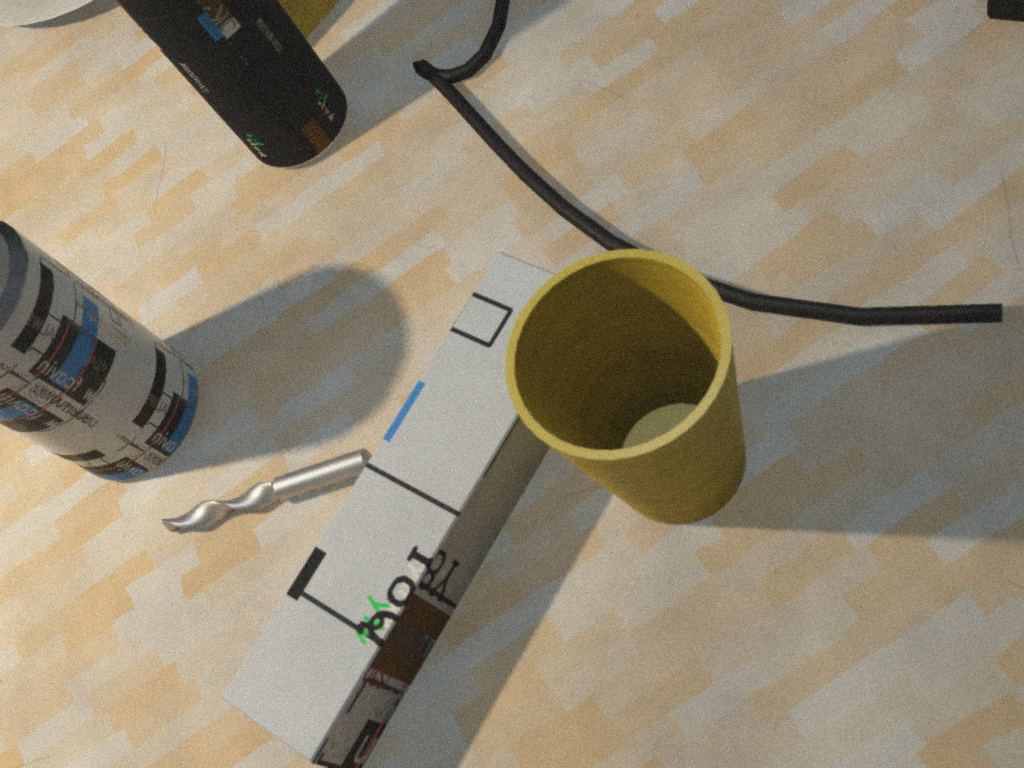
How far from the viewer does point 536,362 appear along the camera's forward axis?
387 mm

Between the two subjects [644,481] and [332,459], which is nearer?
[644,481]

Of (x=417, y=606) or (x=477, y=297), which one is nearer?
(x=417, y=606)

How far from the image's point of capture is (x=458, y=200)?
531 millimetres

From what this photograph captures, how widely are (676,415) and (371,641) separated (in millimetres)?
140

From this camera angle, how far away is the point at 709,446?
1.215ft

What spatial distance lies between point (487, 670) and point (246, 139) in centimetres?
27.2

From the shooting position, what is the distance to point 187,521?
1.633ft

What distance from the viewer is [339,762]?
1.383 feet

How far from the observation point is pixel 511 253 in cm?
51.0

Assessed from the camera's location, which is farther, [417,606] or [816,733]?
[417,606]

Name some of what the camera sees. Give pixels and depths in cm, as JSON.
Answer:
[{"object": "cup", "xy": [634, 381], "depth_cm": 43.5}]

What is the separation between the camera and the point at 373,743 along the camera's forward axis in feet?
1.435

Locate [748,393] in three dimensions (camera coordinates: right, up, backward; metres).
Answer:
(0.089, -0.004, -0.448)

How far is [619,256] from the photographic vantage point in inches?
14.78

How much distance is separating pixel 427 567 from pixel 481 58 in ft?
0.832

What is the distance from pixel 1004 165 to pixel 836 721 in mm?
219

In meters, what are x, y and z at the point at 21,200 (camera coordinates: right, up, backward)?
(-0.258, 0.096, -0.625)
